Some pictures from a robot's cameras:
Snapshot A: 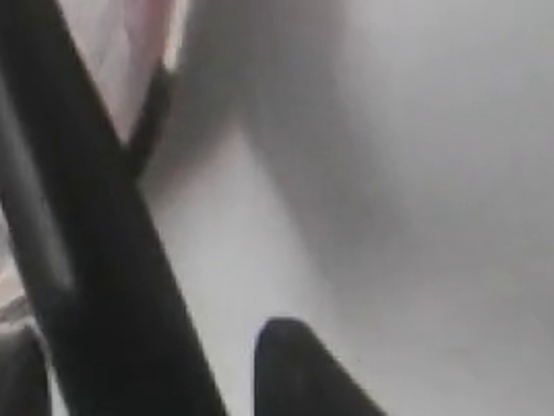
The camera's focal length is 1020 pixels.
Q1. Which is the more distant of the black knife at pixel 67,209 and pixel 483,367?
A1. Pixel 483,367.

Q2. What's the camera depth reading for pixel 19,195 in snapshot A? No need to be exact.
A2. Approximately 110 mm.

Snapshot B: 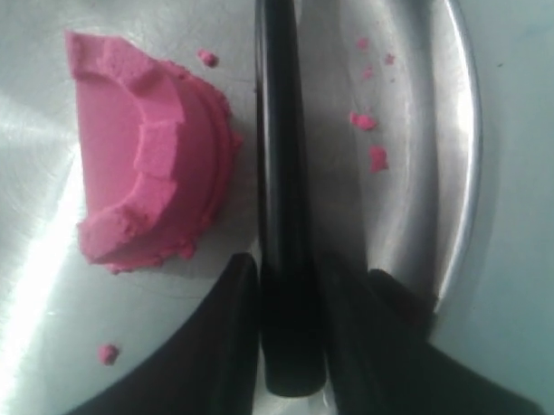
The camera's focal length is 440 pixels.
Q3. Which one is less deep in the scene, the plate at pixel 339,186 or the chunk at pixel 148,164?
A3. the chunk

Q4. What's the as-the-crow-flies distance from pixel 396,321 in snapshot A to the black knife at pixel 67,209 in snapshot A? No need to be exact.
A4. Just about 54 mm.

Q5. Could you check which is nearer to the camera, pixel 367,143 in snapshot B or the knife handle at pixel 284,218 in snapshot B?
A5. The knife handle at pixel 284,218 in snapshot B, it seems.

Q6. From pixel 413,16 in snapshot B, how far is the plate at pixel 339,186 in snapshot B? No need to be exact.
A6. Straight line: 63 mm.

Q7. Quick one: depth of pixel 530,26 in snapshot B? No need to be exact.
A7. Looks like 159 mm.

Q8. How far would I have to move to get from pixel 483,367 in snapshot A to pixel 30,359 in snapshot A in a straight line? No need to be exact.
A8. I get 62 mm.

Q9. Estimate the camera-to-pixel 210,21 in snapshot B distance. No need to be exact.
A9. It's about 163 mm away.

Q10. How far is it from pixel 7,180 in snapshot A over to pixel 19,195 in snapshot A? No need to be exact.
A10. About 2 mm.

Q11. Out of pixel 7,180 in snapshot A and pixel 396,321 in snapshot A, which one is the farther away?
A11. Pixel 396,321 in snapshot A is the farther one.

